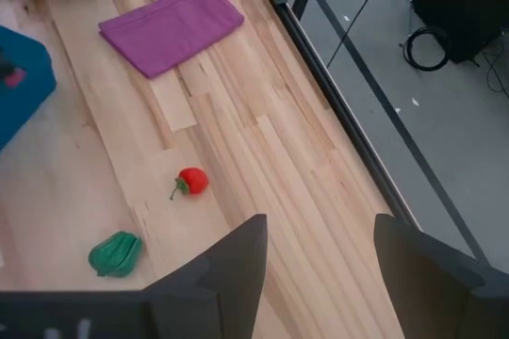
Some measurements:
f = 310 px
Toward which side edge of the image should the small red strawberry at (x=190, y=180) be moved to line up with the gripper?
right
Which sideways direction should the gripper take to stay clear of the green toy at (x=115, y=254)?
right
Please state whether the small red strawberry at (x=190, y=180) is down or up from the green toy at (x=115, y=254) in the image frame.
up
